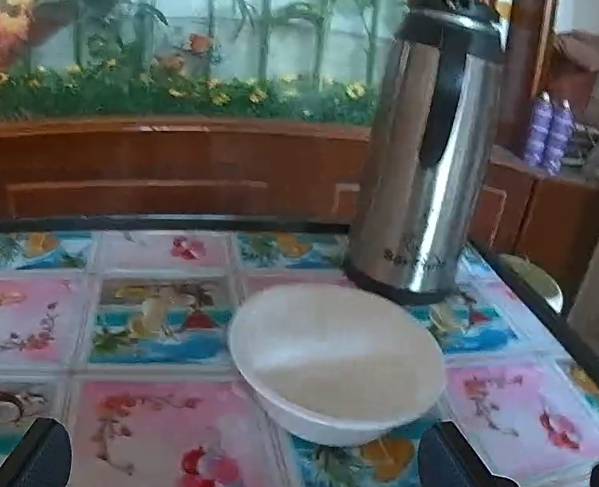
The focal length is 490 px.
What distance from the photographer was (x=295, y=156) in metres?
1.254

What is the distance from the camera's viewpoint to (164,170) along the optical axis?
3.860ft

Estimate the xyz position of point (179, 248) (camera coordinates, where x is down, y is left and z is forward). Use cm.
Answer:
(0.5, 13.0, 52.5)

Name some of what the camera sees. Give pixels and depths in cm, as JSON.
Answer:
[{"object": "flower-patterned table", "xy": [163, 475], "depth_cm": 26.6}, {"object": "white bowl", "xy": [336, 367], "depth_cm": 37.6}]

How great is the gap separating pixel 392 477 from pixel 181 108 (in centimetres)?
107.0

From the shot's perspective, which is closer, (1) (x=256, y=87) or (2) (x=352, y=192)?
(1) (x=256, y=87)

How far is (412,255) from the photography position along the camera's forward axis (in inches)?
18.62

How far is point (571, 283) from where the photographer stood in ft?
5.076

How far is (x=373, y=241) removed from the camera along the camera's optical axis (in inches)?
19.16

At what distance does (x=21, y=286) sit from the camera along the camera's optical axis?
0.420 metres

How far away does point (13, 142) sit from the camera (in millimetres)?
1033

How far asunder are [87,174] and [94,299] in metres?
0.811

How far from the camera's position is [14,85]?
3.407 ft

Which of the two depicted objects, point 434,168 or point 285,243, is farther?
point 285,243

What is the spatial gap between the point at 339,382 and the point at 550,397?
0.661 feet

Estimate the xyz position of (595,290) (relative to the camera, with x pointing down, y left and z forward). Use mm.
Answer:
(131, -1046, 1503)

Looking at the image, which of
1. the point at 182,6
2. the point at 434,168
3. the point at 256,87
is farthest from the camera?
the point at 256,87

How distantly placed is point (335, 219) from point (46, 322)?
1.279 ft
